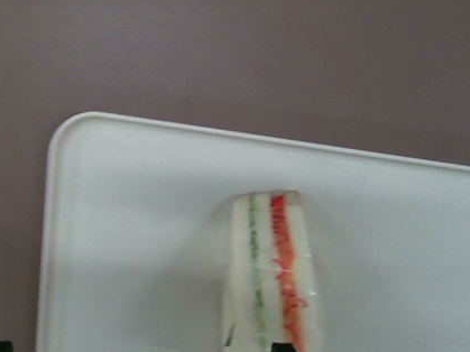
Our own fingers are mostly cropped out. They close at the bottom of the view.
In order to align with the tray seen at 423,244, should the arm translate left or right?
right
find the forward offset of the tray seen at 423,244 from the fingertips along the tool axis
(Unit: centimeters) Just the number.
16.7
